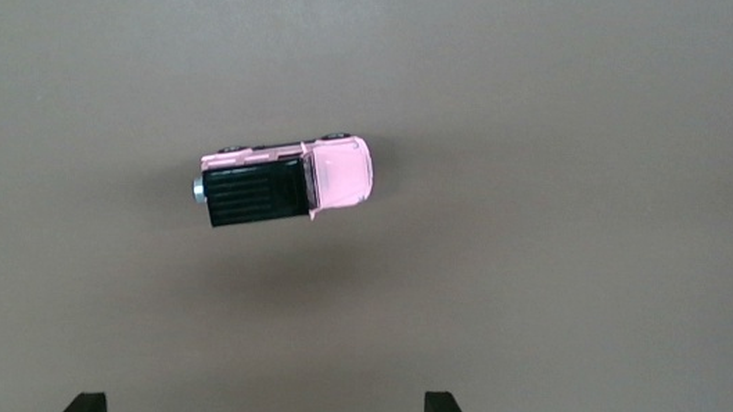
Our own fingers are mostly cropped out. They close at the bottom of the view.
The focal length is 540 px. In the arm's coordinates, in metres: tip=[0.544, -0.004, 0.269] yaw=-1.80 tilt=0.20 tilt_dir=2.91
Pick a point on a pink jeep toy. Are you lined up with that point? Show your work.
Pink jeep toy: pixel (261, 183)
Where the gripper would land: (285, 196)
Offset right in the image ≈ -0.017 m
Offset up in the image ≈ 0.009 m
Image right, in the arm's axes = (cos(yaw), sin(yaw)) = (cos(-1.80), sin(-1.80)) = (-0.227, -0.974)
Image up, in the arm's axes = (-sin(yaw), cos(yaw)) = (0.974, -0.227)
Move = offset right × image right + offset up × image up = -0.017 × (-0.227, -0.974) + 0.009 × (0.974, -0.227) = (0.013, 0.015) m
Target = tip + move = (0.544, -0.004) + (0.013, 0.015) = (0.557, 0.011) m
Length of the move = √(0.013² + 0.015²) = 0.01985 m
Lined up (within 0.02 m)? 0.01985 < 0.02, so yes
